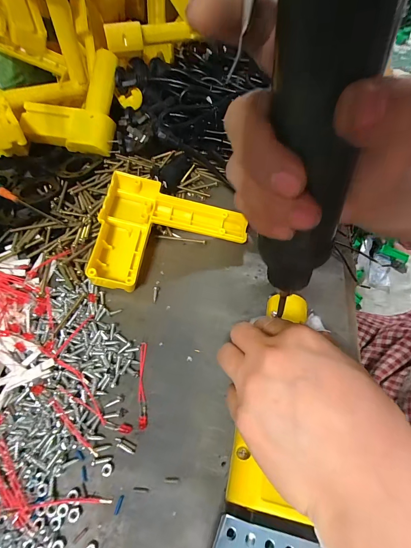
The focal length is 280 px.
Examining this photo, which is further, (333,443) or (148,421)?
(148,421)

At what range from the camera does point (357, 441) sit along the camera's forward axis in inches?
4.78

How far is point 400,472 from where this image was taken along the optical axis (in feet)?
0.370

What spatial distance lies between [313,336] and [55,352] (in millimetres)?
200

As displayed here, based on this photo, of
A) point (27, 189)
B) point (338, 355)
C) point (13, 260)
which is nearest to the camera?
point (338, 355)

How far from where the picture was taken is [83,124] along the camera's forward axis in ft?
1.150

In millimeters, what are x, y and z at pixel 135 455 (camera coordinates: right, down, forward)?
(-49, 127, 193)

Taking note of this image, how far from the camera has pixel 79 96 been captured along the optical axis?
39.5 centimetres

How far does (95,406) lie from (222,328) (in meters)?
0.116

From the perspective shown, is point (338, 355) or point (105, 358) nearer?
point (338, 355)

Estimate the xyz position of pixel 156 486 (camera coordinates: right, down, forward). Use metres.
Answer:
(-0.033, 0.141, 0.184)

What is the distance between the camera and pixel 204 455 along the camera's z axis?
195mm

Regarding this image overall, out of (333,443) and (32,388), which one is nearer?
(333,443)

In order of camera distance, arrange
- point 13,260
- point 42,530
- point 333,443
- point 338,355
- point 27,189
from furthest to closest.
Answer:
point 27,189
point 13,260
point 42,530
point 338,355
point 333,443

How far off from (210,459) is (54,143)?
1.340 ft

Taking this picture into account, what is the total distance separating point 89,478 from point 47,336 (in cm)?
11.4

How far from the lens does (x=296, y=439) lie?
0.130 m

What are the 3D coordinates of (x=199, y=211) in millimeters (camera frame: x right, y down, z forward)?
(-7, -65, 291)

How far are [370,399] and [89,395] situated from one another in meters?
0.188

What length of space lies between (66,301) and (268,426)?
0.670 ft

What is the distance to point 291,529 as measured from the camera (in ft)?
0.436

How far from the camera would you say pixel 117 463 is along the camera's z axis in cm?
19.0

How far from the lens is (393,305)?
3.583 ft
